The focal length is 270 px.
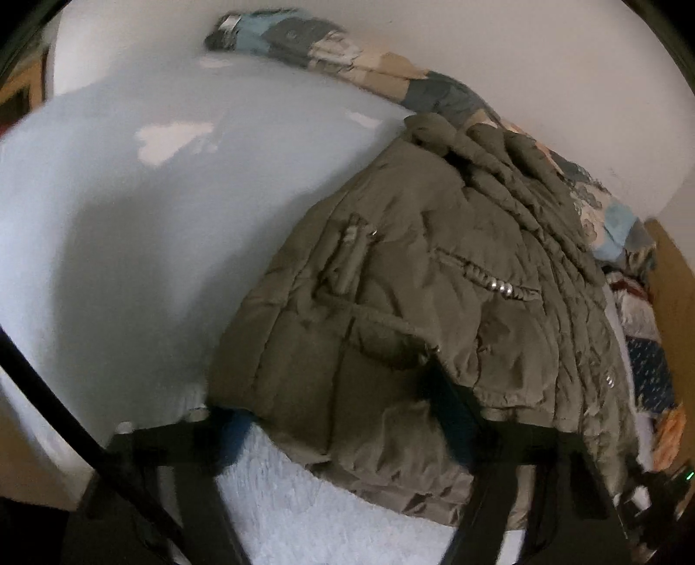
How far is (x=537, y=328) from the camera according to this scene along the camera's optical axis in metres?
0.169

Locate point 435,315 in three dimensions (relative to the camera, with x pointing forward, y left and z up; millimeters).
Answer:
(136, -47, -14)

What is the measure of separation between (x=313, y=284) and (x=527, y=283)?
0.197 metres

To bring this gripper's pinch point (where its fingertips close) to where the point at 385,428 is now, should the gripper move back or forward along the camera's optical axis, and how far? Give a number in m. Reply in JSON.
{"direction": "back", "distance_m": 0.035}

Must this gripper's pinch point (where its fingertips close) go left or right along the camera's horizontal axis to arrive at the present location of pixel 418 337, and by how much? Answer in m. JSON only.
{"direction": "right", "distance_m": 0.034}

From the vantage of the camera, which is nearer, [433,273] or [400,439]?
[400,439]

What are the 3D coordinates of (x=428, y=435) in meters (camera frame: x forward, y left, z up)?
(0.098, -0.035, -0.062)

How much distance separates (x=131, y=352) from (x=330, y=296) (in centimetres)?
10.9

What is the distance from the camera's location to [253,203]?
0.615 ft

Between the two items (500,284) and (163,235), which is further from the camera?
(500,284)

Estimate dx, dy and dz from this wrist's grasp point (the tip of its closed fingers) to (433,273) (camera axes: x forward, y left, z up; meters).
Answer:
(0.025, -0.053, 0.045)

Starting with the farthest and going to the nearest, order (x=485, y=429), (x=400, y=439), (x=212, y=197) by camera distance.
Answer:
(x=212, y=197), (x=400, y=439), (x=485, y=429)

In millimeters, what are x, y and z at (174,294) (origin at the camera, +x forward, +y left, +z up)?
(128, 97, -2)

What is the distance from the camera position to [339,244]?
140 mm

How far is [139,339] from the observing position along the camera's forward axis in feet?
0.353

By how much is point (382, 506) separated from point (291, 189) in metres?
0.231

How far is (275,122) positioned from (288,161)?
0.100m

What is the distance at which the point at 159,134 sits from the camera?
7.81 inches

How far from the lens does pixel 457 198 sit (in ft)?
0.762

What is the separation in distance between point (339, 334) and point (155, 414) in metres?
0.099

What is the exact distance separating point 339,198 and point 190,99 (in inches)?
12.55

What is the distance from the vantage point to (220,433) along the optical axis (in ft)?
0.213

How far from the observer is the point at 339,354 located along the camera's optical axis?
10.9cm

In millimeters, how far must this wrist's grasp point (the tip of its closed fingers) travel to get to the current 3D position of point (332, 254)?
54

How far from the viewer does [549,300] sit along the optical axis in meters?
0.206

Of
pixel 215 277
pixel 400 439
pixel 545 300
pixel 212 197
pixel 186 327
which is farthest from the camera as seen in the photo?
pixel 545 300

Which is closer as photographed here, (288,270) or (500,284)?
(288,270)
